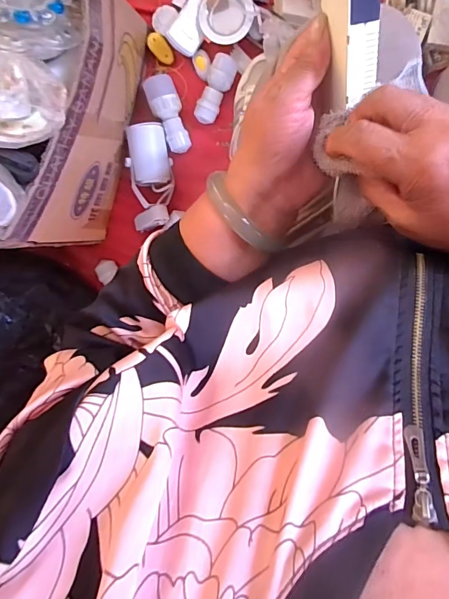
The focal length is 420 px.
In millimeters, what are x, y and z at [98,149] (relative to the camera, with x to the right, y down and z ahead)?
(-218, -267, 735)

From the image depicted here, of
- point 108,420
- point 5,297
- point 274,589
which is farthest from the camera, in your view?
point 5,297

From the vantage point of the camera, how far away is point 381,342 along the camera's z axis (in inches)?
8.79

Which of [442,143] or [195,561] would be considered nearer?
[195,561]

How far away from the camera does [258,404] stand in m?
0.224

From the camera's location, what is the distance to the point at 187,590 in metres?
0.168

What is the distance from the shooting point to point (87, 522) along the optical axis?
0.191m

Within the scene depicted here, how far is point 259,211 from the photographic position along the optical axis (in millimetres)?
282

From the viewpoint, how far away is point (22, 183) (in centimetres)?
58.9

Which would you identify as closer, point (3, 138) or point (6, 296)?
point (3, 138)

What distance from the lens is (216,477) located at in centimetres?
19.7

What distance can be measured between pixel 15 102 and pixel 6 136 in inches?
1.95

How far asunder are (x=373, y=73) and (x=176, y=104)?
0.619m

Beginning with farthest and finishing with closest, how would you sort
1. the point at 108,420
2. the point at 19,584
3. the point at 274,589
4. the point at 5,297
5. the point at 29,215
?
the point at 5,297 > the point at 29,215 > the point at 108,420 > the point at 19,584 > the point at 274,589

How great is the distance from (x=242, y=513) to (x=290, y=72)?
24.3cm

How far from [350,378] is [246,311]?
0.249 ft

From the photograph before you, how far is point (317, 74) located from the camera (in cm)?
24.3

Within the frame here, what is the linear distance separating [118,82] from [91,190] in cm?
19.5

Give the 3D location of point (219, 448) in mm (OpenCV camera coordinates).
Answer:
(-1, 69, 207)

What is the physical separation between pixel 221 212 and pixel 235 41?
60.6 cm

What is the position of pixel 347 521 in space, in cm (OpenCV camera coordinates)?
(4.9, 8.5, 16.6)

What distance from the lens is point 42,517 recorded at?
183mm
